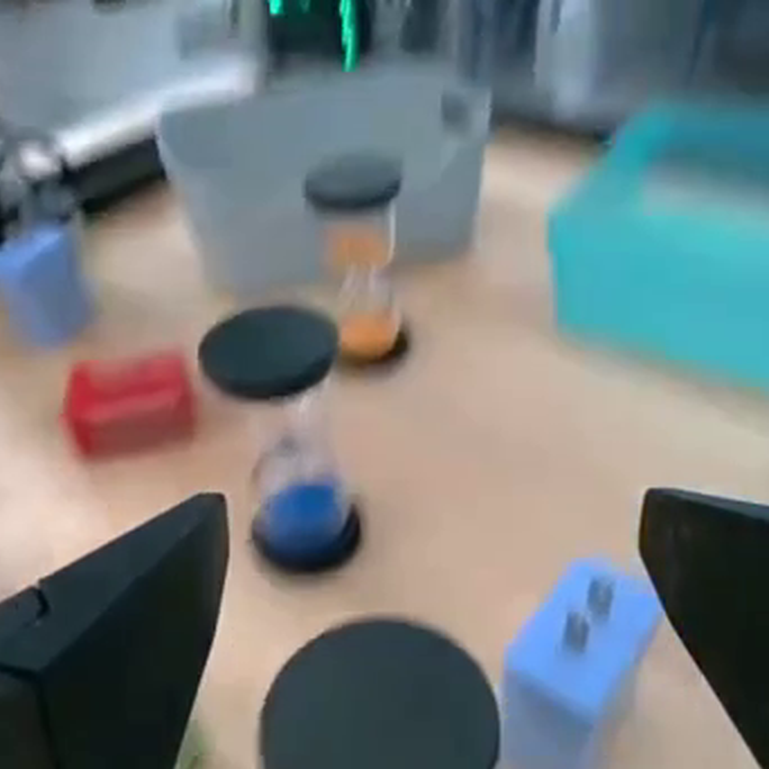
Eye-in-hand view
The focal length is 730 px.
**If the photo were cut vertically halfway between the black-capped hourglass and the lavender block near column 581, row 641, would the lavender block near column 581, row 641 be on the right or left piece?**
right

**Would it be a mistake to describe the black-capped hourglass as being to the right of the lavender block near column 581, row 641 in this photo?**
yes

